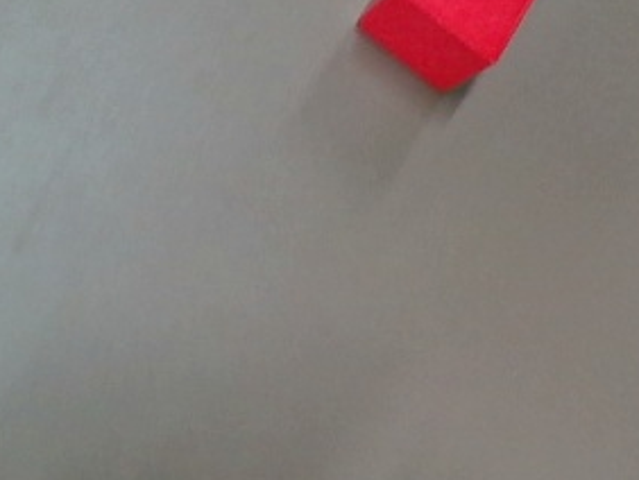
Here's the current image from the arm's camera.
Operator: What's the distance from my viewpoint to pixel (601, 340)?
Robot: ~15.4 in
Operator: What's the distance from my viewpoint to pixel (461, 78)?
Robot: ~14.1 in
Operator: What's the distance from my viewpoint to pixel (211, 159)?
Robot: ~13.6 in
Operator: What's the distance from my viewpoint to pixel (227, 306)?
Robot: ~13.4 in
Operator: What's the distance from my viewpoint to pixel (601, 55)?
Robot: ~16.2 in
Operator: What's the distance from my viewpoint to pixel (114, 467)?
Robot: ~12.6 in
